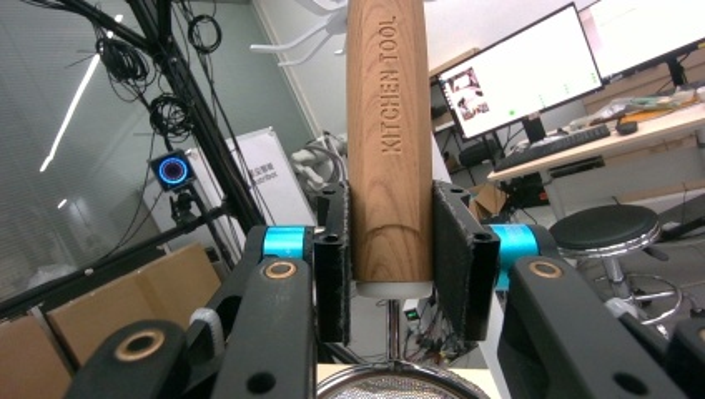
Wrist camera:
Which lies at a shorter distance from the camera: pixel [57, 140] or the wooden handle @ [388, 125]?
The wooden handle @ [388, 125].
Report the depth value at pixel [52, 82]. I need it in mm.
~2441 mm.
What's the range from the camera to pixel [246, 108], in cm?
~320.9 cm.
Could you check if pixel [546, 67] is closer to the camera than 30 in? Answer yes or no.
No.
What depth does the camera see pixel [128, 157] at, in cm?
~263.7 cm.
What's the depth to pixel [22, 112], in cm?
~229.8 cm.
